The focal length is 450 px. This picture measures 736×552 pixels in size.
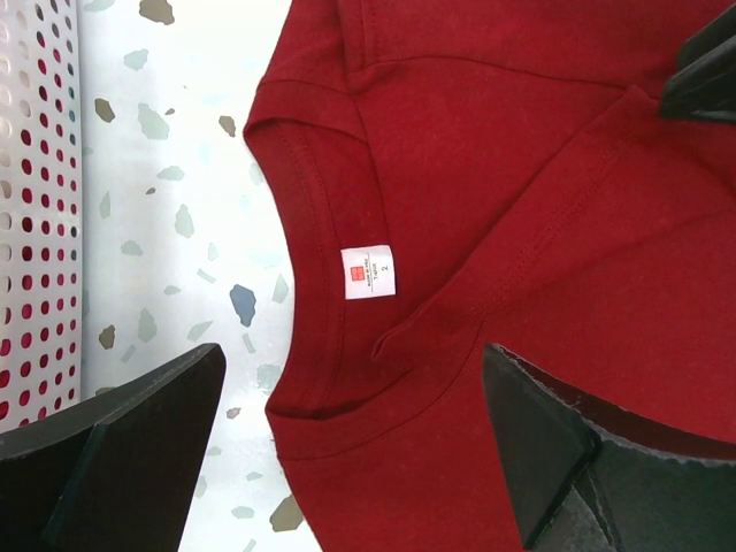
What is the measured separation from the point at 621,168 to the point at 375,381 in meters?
0.159

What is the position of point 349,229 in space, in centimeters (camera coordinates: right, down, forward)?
(-1.3, -2.5, 22.3)

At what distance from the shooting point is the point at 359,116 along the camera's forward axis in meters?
0.224

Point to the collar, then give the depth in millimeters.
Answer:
[313,267], 224 millimeters

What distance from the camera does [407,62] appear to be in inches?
8.67

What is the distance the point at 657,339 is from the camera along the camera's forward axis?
0.725 feet

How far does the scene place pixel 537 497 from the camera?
0.100 metres

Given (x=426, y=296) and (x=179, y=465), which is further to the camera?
(x=426, y=296)

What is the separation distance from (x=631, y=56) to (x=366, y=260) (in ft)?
0.534

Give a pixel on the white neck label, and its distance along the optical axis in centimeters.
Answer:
(368,271), 22.2 centimeters

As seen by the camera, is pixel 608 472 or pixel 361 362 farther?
pixel 361 362

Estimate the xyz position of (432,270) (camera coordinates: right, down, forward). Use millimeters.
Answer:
(28, -4, 220)

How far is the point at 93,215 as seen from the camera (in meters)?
0.230

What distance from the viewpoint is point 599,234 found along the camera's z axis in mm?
215

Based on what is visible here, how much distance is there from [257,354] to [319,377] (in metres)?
0.034

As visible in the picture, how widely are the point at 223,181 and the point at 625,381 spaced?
0.742 feet

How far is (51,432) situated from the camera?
0.076 metres

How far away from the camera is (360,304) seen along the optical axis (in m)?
0.223

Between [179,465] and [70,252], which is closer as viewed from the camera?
[179,465]
